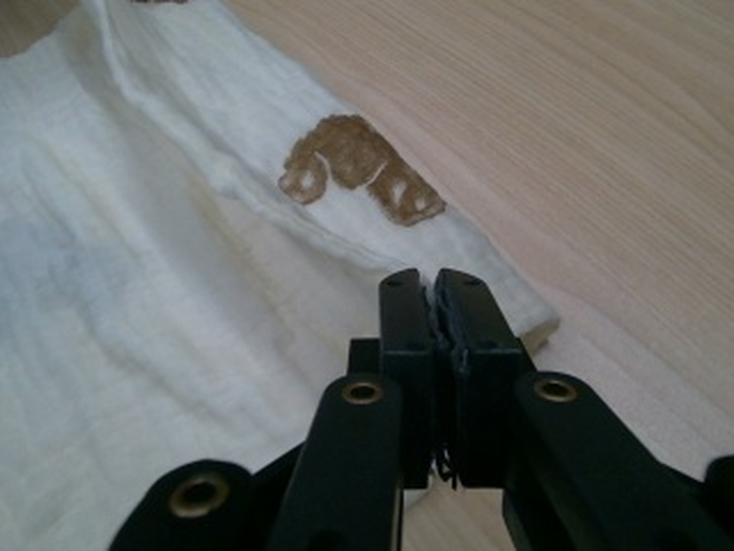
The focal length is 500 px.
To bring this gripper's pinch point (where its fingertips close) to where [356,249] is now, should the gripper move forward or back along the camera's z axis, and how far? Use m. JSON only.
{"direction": "forward", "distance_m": 0.066}

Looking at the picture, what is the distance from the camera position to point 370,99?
21.9cm

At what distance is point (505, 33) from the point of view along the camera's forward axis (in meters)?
0.23

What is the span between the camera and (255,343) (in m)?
0.17

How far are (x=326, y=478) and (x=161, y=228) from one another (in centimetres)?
16.0

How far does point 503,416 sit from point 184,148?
17.9 cm

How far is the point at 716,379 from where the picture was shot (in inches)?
5.84

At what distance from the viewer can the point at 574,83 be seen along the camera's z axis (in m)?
0.21

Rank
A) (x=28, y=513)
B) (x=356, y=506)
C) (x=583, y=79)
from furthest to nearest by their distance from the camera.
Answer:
1. (x=583, y=79)
2. (x=28, y=513)
3. (x=356, y=506)

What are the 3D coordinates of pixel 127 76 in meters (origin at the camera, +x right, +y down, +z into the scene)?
(-0.105, -0.088, 0.223)

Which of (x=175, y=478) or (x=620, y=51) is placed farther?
(x=620, y=51)

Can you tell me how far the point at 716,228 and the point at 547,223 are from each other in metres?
0.06

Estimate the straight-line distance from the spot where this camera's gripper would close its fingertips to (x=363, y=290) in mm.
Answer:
63

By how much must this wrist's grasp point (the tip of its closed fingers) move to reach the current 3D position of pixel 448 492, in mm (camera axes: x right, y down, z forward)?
(10, 53, 28)

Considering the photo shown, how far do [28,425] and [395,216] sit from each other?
0.14 m

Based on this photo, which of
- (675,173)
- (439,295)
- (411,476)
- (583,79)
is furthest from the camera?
(583,79)

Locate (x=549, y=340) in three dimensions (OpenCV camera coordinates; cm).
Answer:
(6.0, 2.1, 16.0)

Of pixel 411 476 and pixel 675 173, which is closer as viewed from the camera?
pixel 411 476

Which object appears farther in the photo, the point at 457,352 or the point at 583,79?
the point at 583,79

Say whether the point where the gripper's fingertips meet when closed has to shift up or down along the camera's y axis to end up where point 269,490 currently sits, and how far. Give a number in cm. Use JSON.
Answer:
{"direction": "down", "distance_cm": 1.9}

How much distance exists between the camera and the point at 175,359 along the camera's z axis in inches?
6.70

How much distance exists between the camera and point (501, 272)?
0.550 feet

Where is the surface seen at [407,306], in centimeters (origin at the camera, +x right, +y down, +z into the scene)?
(0.8, 0.6, 9.2)

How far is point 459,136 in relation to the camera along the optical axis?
0.20m

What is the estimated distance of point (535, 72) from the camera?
218 mm

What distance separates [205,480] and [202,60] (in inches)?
8.28

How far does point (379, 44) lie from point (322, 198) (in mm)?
95
